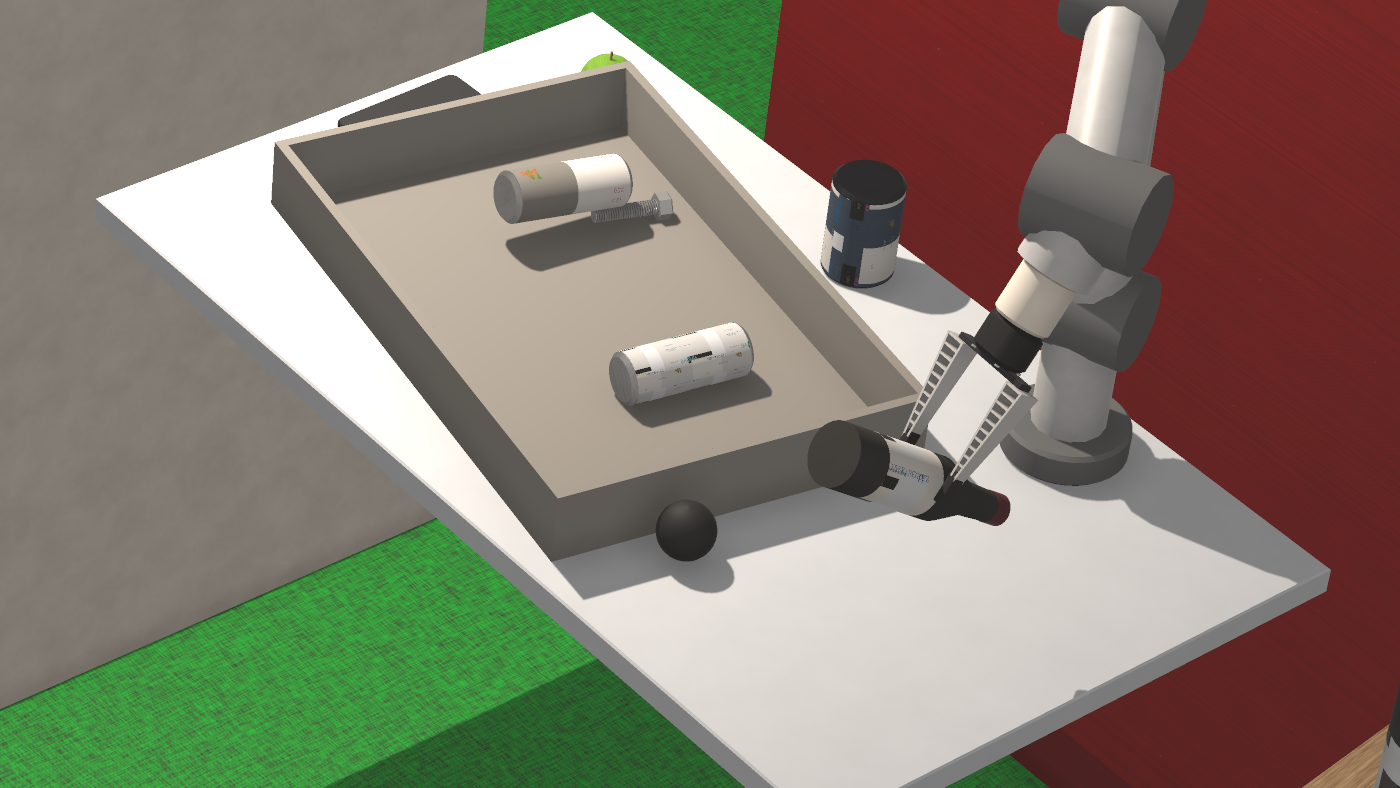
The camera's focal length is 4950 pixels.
Estimate how far from the lens the bolt located at x=638, y=209 is.
About 16.2 ft
depth from camera for the can located at x=681, y=363
About 15.4 ft
How far does point x=953, y=218 lie from the point of view of this shot?
About 17.6 ft
If you measured straight from the can located at x=681, y=363 to the ball located at x=686, y=530 with a ruler, what would you get?
About 0.8 ft
Work out how far the ball located at x=686, y=530 is from the camera's viewpoint.
About 14.8 ft
